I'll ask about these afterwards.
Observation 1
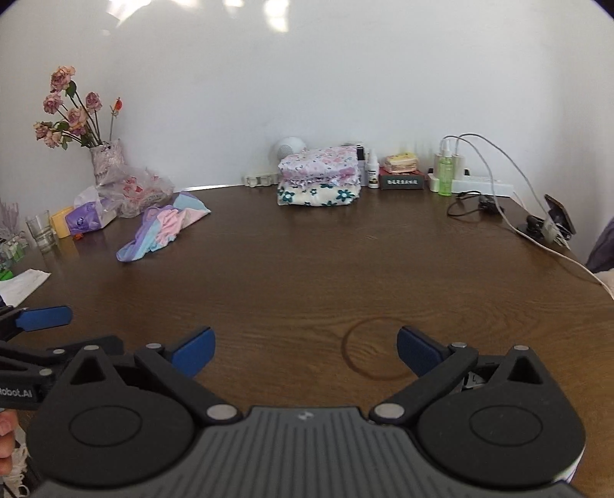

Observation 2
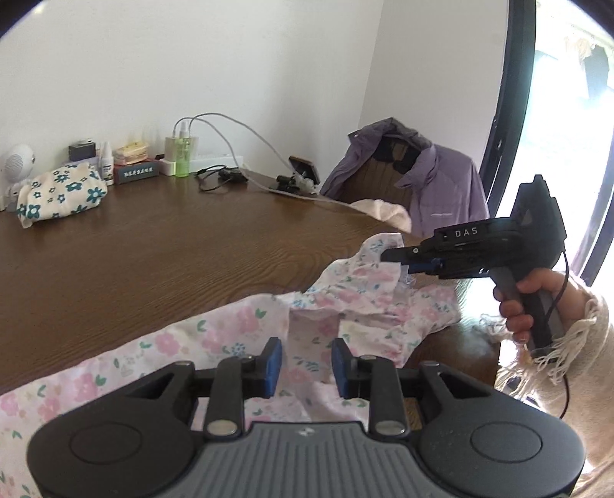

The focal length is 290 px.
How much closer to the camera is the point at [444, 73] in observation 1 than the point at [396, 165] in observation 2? 29.7 centimeters
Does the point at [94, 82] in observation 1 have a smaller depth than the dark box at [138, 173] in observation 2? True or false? False
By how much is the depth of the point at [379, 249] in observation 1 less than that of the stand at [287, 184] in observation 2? 15.2 centimeters
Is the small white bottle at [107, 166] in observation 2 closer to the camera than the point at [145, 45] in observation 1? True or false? True
